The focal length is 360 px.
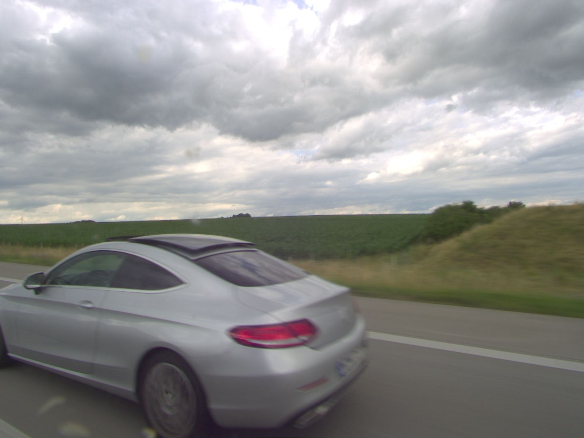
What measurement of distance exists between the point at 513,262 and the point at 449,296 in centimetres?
1554

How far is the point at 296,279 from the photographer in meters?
2.20

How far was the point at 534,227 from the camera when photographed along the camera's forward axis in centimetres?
2299

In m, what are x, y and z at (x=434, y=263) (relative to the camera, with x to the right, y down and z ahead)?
(8.98, 2.70, 23.00)

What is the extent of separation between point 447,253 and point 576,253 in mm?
6393

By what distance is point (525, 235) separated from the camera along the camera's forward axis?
73.5ft

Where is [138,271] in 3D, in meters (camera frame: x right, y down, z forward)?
(-1.24, 0.41, 2.85)

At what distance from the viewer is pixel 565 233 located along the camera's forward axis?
21.7 m

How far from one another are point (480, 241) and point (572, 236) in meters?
4.79

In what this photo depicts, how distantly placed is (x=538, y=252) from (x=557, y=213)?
17.6 ft

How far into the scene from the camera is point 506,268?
1832cm

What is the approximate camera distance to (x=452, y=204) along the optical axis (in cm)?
4567

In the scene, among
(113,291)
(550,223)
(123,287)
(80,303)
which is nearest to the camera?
(113,291)

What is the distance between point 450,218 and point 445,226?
1.52 metres

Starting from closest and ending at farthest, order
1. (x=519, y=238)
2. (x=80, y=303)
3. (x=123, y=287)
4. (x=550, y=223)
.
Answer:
(x=123, y=287), (x=80, y=303), (x=519, y=238), (x=550, y=223)

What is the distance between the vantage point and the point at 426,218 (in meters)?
45.6

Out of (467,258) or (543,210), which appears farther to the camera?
(543,210)

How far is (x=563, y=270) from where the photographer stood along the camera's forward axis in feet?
61.2

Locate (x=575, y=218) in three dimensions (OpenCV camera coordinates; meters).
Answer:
(17.36, 0.01, 22.74)

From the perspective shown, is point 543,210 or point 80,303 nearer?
point 80,303

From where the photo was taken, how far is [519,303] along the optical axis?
23.2ft

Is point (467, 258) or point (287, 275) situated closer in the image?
point (287, 275)

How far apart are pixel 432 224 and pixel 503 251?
17.7 m
